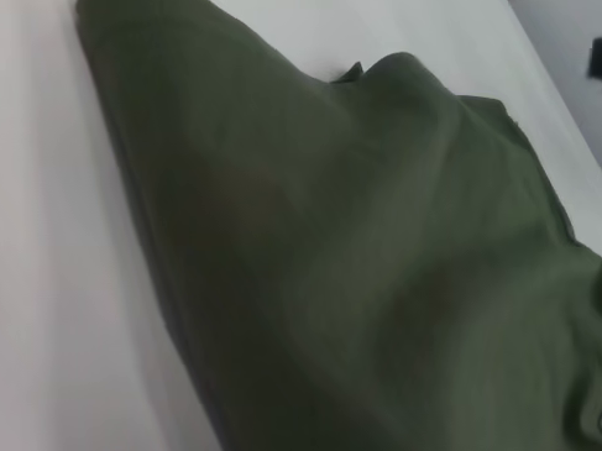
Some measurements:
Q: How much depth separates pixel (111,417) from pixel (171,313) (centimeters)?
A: 3.1 centimeters
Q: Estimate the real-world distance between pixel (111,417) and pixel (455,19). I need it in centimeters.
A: 45.3 centimeters
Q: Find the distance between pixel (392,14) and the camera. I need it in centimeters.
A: 46.8 centimeters
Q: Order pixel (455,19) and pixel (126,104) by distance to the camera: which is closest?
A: pixel (126,104)
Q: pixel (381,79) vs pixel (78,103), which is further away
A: pixel (381,79)
